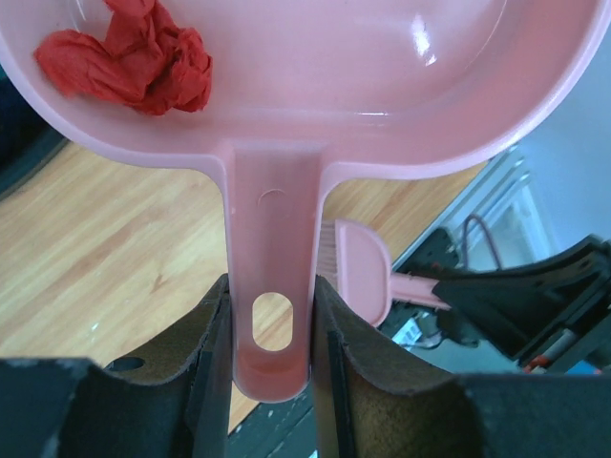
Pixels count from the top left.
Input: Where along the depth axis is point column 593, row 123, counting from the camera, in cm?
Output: 60.2 centimeters
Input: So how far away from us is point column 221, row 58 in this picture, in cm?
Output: 11.7 centimeters
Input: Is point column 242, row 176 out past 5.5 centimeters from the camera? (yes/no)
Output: yes
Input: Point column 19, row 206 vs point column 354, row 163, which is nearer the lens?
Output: point column 354, row 163
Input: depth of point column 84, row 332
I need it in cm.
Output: 39.6 centimeters
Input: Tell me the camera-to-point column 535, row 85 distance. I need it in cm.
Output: 9.8 centimeters
